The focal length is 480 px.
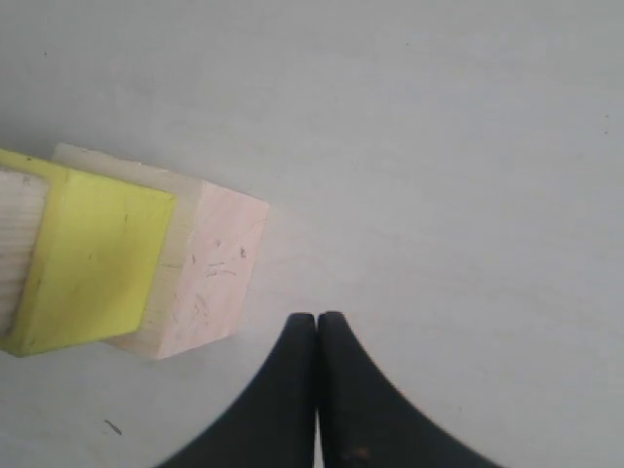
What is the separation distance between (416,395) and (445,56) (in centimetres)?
17.8

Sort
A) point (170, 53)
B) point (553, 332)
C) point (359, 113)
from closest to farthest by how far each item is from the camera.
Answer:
point (553, 332) < point (359, 113) < point (170, 53)

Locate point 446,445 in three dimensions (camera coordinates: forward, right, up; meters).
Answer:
(0.065, 0.018, -0.031)

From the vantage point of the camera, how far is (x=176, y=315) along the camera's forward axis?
0.207 m

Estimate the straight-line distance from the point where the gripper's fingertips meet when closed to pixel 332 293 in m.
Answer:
0.143

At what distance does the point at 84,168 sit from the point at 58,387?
0.543 ft

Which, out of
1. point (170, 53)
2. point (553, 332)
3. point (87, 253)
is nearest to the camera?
point (87, 253)

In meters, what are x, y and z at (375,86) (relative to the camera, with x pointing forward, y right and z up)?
(0.267, 0.036, 0.071)

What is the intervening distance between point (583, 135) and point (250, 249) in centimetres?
17.8

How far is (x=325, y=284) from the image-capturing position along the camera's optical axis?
0.264 metres

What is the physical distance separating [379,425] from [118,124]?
11.43 inches

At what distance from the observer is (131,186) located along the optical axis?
17.5 cm

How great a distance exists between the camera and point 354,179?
10.44 inches

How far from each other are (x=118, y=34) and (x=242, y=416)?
0.310 m

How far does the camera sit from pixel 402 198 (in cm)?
25.7

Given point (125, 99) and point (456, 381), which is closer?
point (456, 381)

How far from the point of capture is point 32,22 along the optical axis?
34.1 cm

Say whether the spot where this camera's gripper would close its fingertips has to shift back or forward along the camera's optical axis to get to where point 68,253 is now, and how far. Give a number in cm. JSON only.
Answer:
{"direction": "forward", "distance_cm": 3.4}

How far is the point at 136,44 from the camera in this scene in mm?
314

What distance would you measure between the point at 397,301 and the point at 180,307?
0.111 meters

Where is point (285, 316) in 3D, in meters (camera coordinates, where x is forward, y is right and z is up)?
(0.269, -0.014, -0.057)

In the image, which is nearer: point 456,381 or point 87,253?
point 87,253

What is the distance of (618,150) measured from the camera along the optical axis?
0.755 ft

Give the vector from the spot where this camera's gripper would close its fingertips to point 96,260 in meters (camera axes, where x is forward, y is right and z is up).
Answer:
(0.047, -0.076, 0.018)

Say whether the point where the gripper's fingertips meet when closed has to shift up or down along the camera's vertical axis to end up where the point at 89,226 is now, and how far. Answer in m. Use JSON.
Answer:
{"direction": "up", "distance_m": 0.030}

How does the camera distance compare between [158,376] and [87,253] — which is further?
[158,376]

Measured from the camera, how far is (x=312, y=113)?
10.86 inches
